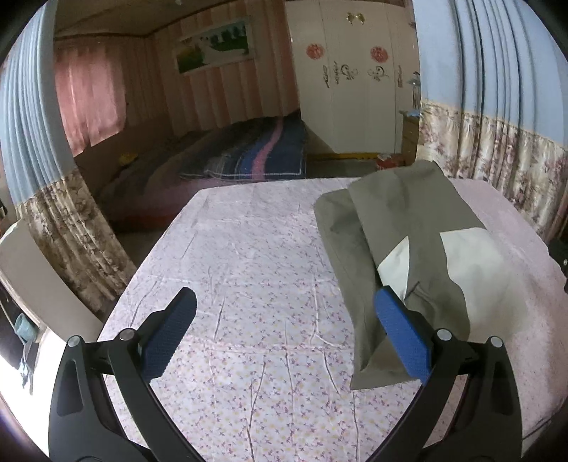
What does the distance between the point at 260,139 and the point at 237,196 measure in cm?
146.2

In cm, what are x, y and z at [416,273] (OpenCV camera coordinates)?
(14.6, 5.0, 20.7)

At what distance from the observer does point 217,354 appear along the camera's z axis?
253mm

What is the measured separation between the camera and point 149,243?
1705mm

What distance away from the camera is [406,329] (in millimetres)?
71

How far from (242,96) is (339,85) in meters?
1.46

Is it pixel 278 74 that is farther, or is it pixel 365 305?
pixel 278 74

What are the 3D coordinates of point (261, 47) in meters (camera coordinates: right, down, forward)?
(-0.330, -2.530, 2.308)

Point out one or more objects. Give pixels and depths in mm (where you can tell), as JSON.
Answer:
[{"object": "bed", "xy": [231, 160], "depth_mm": 1478}, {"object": "white wardrobe", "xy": [351, 78], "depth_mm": 2045}, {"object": "white board", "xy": [36, 281]}, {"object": "pink floral cloth", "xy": [256, 270], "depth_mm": 375}]

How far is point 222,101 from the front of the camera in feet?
9.40

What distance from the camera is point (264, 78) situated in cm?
261.2

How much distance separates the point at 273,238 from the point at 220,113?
327.1 centimetres

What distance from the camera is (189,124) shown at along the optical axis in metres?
3.10

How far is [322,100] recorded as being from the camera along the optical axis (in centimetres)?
226.5

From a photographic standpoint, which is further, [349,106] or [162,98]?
[162,98]

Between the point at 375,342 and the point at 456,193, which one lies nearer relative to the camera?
the point at 375,342

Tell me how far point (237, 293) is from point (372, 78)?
2.73m

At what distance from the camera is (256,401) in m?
0.20
